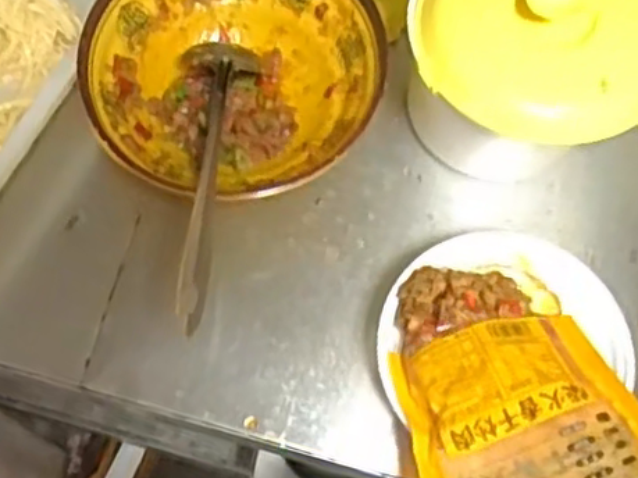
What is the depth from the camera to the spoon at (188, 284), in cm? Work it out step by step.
Edges: (197, 45), (190, 333)
Real size parallel to the image plane ~ 20.5 cm
Apparent size = sqrt((197 - 190)**2 + (333 - 45)**2) = 288 px
Focal length ~ 850 px
Depth = focal length * real size / apparent size = 850 * 20.5 / 288 = 60.5 cm
